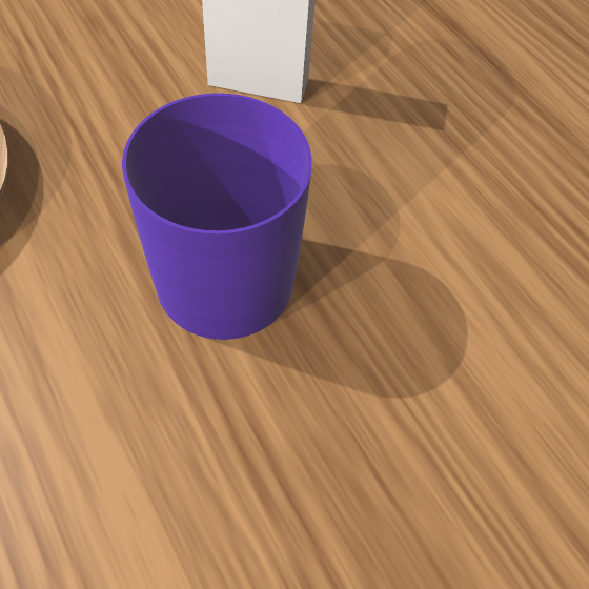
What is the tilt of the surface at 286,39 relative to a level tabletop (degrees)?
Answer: ~90°
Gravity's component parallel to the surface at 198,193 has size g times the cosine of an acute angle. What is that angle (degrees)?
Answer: ~2°
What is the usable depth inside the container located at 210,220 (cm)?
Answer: ~6.8 centimeters
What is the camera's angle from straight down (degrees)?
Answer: ~32°
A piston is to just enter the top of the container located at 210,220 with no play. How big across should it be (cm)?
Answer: ~6.0 centimeters
